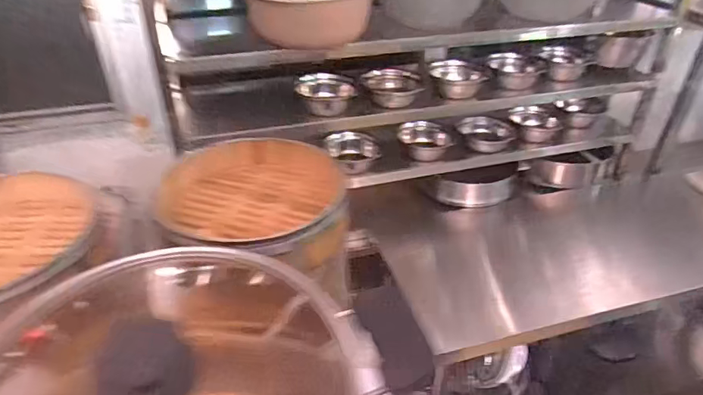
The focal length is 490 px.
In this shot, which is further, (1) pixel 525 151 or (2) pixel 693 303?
(2) pixel 693 303

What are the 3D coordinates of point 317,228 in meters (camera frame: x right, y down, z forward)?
(-0.035, 0.031, 0.501)

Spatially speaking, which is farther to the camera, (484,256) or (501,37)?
(484,256)

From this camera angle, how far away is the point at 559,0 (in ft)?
4.205

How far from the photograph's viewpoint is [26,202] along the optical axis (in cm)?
54.6

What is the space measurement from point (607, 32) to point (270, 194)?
1.225 meters

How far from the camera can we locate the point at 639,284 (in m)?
1.703

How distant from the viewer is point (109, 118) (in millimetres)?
1205

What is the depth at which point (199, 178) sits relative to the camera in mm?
596

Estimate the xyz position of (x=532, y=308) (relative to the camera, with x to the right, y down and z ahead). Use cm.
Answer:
(68.9, 42.1, 185.5)

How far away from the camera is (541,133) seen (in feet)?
4.360

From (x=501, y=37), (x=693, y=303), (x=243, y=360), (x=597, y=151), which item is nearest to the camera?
(x=243, y=360)

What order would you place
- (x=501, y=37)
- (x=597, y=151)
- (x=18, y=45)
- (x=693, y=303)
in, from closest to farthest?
(x=18, y=45) → (x=501, y=37) → (x=597, y=151) → (x=693, y=303)

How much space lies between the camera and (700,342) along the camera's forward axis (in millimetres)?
1971

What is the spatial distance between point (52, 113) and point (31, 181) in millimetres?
694

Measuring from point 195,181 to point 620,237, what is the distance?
1600 mm

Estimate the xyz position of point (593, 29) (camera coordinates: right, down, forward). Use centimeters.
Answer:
(67.0, -46.4, 135.2)

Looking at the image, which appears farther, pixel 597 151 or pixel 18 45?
pixel 597 151

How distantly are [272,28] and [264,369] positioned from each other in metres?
0.718

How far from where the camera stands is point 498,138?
1.306m

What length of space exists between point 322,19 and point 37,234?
67.3 centimetres

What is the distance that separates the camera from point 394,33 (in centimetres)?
136.4

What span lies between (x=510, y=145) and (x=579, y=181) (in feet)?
1.159
